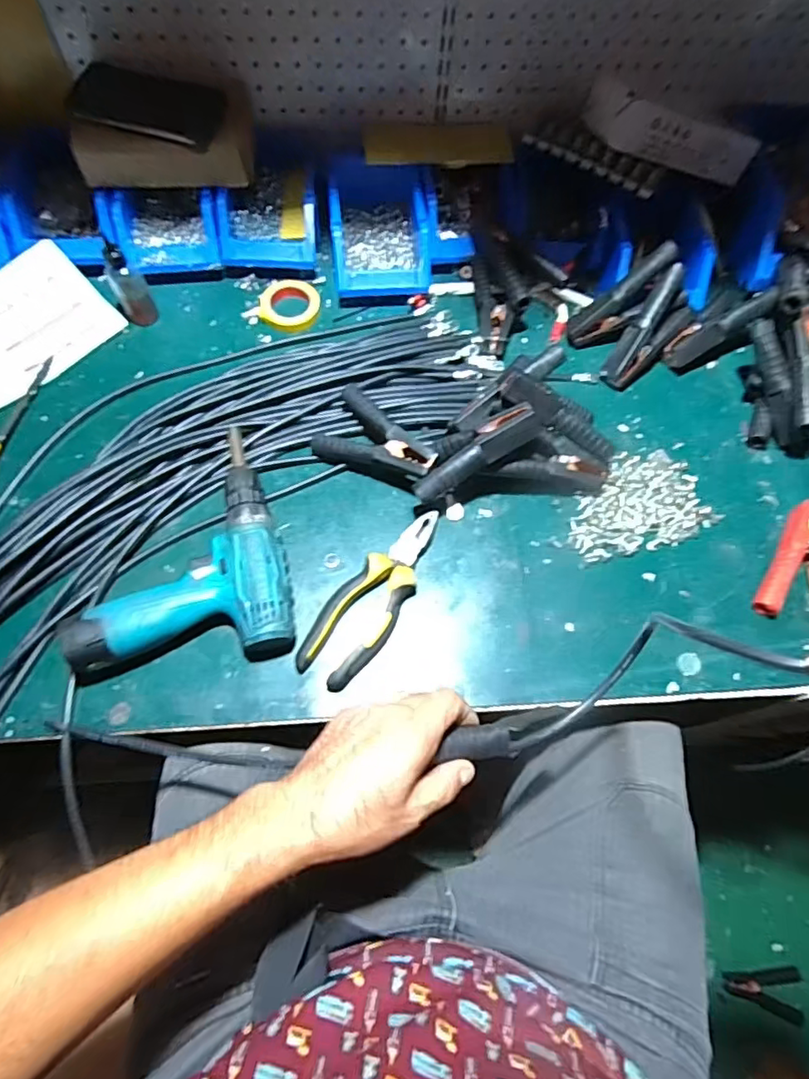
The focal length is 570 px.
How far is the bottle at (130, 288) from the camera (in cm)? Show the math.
Edge pixels: (105, 239), (142, 327)
True size across the view ≈ 10.8 cm
Size in the image = √((142 - 105)² + (327 - 239)²) = 95 px
Distance = focal length · true size / size in the image = 570 · 10.8 / 95 = 64.8 cm
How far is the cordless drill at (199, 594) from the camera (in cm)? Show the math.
Edge pixels: (241, 436), (242, 649)
True size across the view ≈ 20.4 cm
Size in the image = √((242 - 241)² + (649 - 436)²) = 213 px
Distance = focal length · true size / size in the image = 570 · 20.4 / 213 = 54.6 cm
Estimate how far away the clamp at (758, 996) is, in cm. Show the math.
Edge pixels: (721, 979), (801, 979)
True size across the view ≈ 14.9 cm
Size in the image = 801 - 721 = 80 px
Distance = focal length · true size / size in the image = 570 · 14.9 / 80 = 106.2 cm
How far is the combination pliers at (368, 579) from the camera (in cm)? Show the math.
Edge pixels: (438, 521), (326, 682)
True size across the view ≈ 18.8 cm
Size in the image = √((438 - 326)² + (682 - 521)²) = 196 px
Distance = focal length · true size / size in the image = 570 · 18.8 / 196 = 54.7 cm
